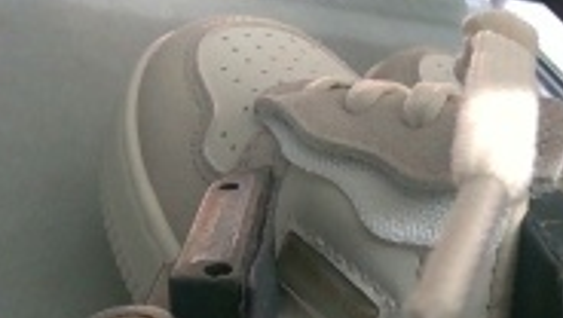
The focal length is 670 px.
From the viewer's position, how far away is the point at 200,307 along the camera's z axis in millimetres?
75

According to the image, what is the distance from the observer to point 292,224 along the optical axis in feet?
0.329

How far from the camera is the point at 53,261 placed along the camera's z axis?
15.8 centimetres

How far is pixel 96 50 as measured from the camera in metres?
0.227

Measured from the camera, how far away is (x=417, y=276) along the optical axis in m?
0.085

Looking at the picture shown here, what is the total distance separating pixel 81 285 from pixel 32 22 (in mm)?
106

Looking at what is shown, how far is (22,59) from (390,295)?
6.30 inches

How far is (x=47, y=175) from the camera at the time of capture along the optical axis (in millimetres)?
177

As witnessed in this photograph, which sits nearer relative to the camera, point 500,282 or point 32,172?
point 500,282

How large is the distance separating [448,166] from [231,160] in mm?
41

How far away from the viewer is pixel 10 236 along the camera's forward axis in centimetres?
15.9

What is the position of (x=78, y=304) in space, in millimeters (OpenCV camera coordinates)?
(-46, 33, 152)

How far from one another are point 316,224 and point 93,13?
17.2 cm

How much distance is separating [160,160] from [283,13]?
7.74 inches

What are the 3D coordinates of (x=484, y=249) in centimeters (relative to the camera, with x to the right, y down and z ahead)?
(2.5, 1.1, 8.0)

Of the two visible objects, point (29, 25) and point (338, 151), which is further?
point (29, 25)

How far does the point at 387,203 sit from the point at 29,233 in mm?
104

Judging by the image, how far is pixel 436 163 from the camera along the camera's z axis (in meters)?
0.089

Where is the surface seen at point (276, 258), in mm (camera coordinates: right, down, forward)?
(-1, 15, 100)

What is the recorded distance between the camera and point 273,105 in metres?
0.101

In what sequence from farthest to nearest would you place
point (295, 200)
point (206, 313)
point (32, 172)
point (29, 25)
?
point (29, 25), point (32, 172), point (295, 200), point (206, 313)

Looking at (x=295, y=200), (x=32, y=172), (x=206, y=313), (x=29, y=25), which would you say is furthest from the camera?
(x=29, y=25)
